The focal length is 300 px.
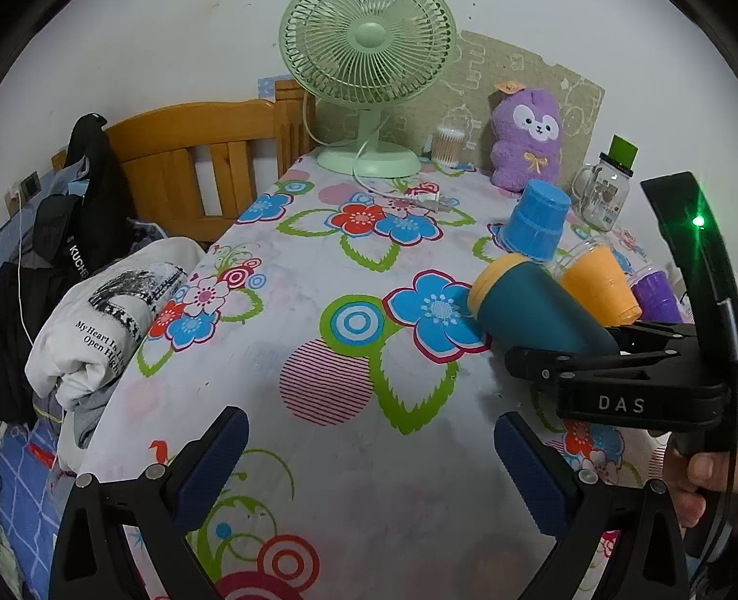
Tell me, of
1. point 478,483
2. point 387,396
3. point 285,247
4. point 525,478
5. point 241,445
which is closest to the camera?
point 525,478

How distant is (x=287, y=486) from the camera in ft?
0.411

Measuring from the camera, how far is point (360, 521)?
0.116m

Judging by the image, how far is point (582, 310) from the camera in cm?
16.0

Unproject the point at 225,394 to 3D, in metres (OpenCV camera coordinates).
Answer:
(-0.088, 0.056, 0.159)

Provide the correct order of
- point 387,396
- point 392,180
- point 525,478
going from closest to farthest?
point 525,478 → point 387,396 → point 392,180

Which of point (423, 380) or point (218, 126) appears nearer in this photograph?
point (423, 380)

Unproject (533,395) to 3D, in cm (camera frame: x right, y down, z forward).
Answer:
(11.4, 6.4, 17.4)

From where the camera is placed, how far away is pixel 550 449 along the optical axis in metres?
0.073

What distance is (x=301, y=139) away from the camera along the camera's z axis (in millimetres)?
502

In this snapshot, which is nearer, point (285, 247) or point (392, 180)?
point (285, 247)

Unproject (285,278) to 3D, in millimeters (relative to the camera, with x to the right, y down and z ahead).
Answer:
(-68, -18, 237)

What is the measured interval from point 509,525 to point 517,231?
0.277 m

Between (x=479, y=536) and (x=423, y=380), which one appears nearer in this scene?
(x=479, y=536)

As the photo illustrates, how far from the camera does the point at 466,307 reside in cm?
23.1

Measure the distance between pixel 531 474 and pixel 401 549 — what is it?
3.21 inches

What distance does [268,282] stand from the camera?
0.233 metres

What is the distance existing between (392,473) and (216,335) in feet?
0.487

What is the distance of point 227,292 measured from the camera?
0.221m

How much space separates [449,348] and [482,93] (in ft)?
1.679

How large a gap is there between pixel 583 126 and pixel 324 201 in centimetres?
55.5

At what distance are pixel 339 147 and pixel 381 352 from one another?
40.4 centimetres

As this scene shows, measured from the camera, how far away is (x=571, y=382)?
0.102 metres
